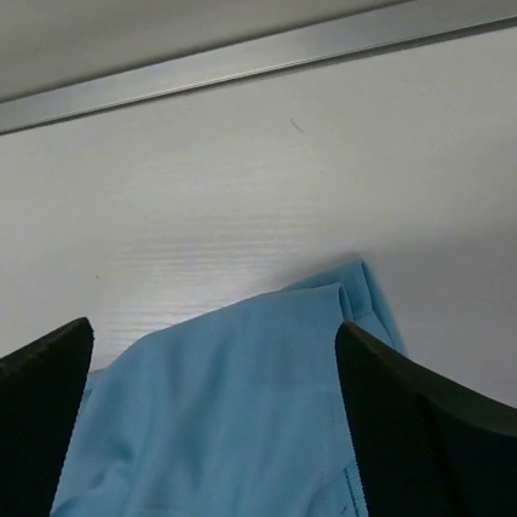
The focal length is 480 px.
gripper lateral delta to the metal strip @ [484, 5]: 12.7 cm to the right
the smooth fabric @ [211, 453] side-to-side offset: 0.6 cm to the left
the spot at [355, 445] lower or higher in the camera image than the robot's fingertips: lower
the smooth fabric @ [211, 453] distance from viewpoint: 27.0 cm
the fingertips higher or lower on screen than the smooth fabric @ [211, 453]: higher
